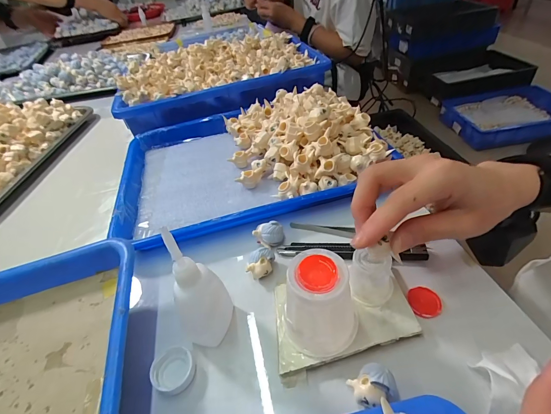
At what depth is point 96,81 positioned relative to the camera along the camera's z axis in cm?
68.6

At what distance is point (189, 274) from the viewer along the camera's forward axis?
19.5cm

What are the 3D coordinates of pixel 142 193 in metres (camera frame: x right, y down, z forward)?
(-0.173, -0.018, 0.385)

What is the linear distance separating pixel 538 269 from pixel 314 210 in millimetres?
233

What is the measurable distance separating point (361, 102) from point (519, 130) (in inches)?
40.49

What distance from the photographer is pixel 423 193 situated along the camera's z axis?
19.4cm

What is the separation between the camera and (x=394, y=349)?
0.703 ft

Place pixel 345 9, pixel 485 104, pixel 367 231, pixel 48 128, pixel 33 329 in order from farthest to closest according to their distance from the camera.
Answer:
pixel 485 104
pixel 345 9
pixel 48 128
pixel 33 329
pixel 367 231

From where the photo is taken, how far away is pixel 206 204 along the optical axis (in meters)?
0.35

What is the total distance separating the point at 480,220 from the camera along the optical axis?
201 millimetres

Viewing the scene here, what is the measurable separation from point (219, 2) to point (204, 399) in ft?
4.39

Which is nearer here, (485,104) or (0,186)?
(0,186)

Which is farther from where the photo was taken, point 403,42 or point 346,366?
point 403,42

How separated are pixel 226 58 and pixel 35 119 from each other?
1.159 feet

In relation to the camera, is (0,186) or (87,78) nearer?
(0,186)

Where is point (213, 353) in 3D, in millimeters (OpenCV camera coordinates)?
(-48, 113, 230)

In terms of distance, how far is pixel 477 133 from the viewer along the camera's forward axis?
1.51 metres

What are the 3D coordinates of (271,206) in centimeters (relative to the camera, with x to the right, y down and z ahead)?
(-0.4, -0.1, 30.5)

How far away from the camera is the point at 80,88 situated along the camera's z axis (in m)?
0.68

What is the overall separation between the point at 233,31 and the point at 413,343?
36.55 inches

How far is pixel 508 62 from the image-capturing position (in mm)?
1857

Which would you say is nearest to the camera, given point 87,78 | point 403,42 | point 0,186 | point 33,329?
point 33,329

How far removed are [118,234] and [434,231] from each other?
29.1cm
